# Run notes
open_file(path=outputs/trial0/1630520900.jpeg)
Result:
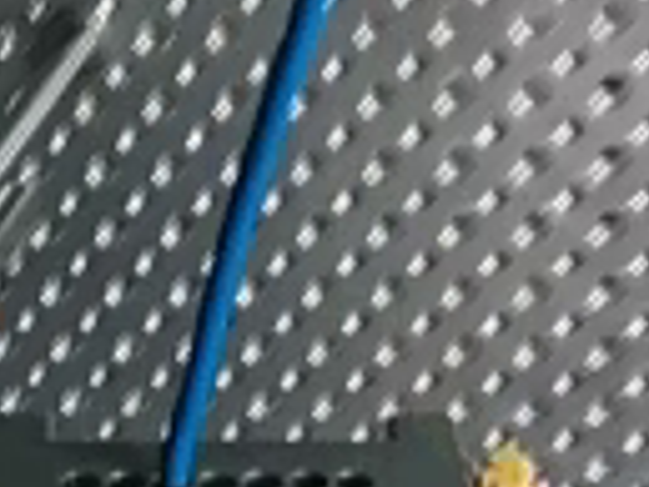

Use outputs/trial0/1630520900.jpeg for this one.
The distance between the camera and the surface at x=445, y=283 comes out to 17.1 in.
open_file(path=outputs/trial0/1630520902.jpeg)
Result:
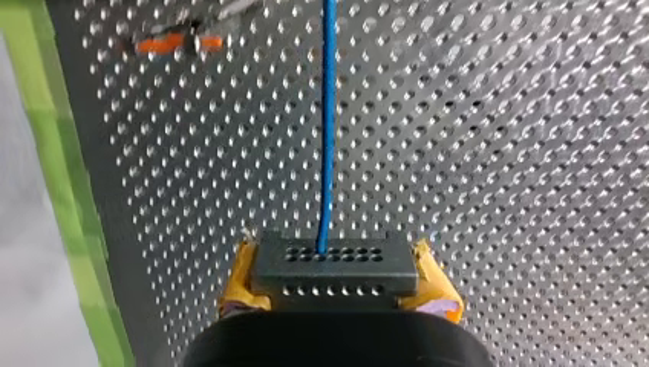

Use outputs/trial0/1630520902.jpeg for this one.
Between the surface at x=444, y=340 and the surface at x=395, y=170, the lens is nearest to the surface at x=444, y=340.
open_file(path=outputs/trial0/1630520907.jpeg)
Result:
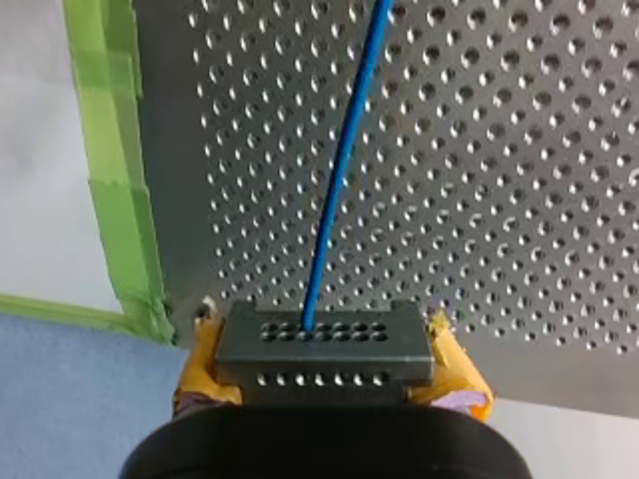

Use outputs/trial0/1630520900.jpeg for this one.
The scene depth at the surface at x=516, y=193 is 16.5 in.
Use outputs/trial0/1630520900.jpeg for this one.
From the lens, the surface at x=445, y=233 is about 16.9 in away.
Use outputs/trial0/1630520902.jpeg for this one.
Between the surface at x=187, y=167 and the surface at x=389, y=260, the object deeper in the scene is the surface at x=187, y=167.
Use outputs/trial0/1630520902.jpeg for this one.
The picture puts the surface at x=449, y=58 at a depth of 12.9 in.
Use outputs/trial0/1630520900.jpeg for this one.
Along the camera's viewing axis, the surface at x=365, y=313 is 17.5 in out.
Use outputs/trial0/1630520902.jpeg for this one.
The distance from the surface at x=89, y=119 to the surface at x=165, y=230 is 4.5 in.
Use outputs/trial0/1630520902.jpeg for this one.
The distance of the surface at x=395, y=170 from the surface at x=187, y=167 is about 6.9 in.
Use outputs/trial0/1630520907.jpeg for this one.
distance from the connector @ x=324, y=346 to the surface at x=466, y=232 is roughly 11.1 in
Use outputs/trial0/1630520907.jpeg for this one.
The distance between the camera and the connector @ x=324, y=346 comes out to 4.5 in.
